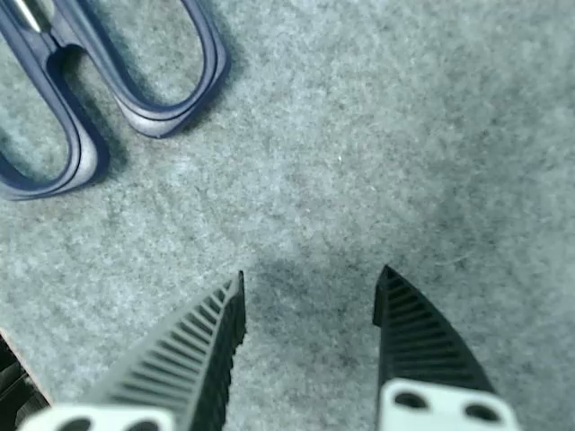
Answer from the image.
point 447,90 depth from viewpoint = 0.112 m
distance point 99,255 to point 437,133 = 0.108 m
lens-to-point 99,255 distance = 0.127 m
